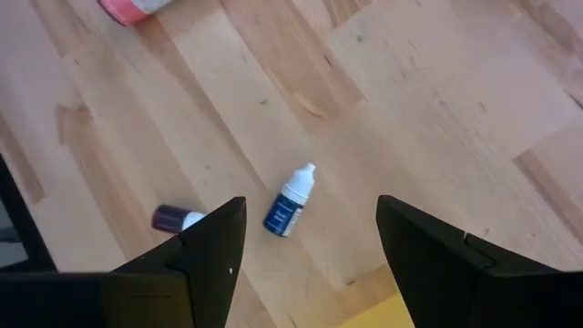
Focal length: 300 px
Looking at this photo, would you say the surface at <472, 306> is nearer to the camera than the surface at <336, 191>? Yes.
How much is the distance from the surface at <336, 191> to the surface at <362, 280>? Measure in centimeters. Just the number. 5.7
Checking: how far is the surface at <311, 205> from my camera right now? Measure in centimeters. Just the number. 19.4
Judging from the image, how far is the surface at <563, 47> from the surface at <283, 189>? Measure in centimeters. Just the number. 17.6
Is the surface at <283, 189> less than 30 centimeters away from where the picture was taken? Yes.
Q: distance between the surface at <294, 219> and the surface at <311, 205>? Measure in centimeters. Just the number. 1.7
